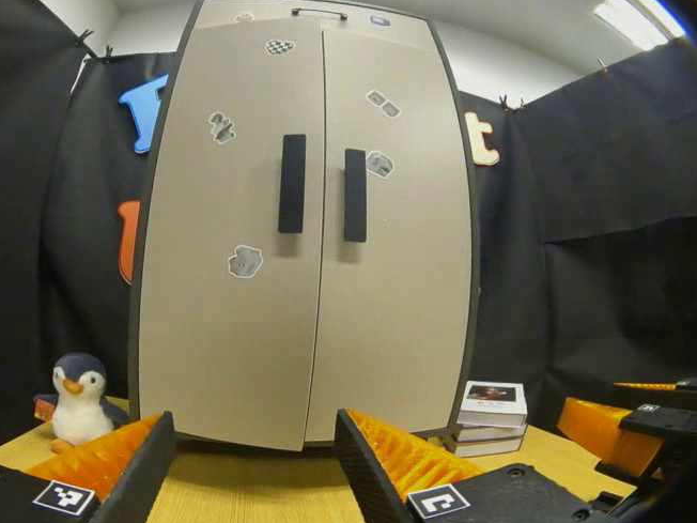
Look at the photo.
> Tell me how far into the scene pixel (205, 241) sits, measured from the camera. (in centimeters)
40.2 cm
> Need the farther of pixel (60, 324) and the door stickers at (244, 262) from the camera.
Pixel (60, 324)
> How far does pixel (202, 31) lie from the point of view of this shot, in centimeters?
44.0 cm
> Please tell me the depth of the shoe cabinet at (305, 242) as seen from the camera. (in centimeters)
39.7 cm
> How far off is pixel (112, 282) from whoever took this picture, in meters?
0.772 m
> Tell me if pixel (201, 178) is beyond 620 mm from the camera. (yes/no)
No
